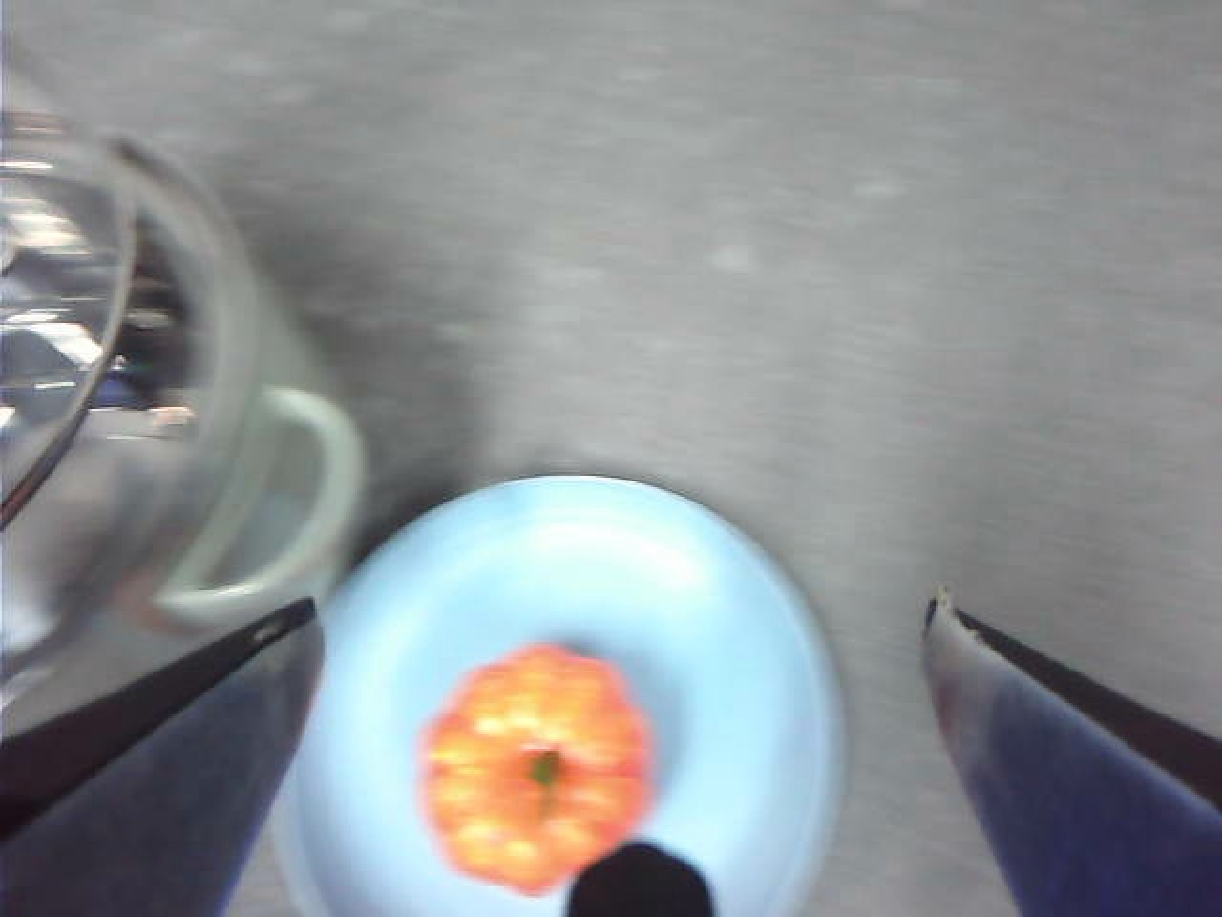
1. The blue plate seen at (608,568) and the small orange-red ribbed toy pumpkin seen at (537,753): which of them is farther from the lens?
The blue plate.
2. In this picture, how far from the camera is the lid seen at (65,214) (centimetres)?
31.5 centimetres.
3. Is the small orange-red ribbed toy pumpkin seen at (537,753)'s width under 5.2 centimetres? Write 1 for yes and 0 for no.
0
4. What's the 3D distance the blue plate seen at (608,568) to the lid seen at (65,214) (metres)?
0.243 metres.
